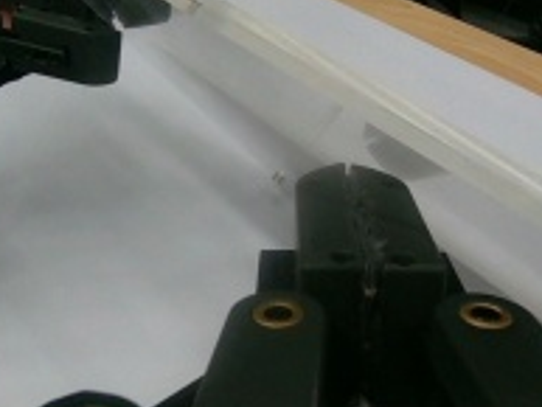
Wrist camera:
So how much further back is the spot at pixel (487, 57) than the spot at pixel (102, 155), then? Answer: Relative to the spot at pixel (102, 155), the spot at pixel (487, 57) is further back by 8.4 centimetres.
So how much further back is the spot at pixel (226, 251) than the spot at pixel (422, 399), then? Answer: Relative to the spot at pixel (422, 399), the spot at pixel (226, 251) is further back by 26.7 centimetres.
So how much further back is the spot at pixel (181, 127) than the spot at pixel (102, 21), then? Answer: Relative to the spot at pixel (102, 21), the spot at pixel (181, 127) is further back by 20.8 centimetres.
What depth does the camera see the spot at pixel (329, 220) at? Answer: The spot at pixel (329, 220) lies at roughly 9.2 centimetres from the camera.
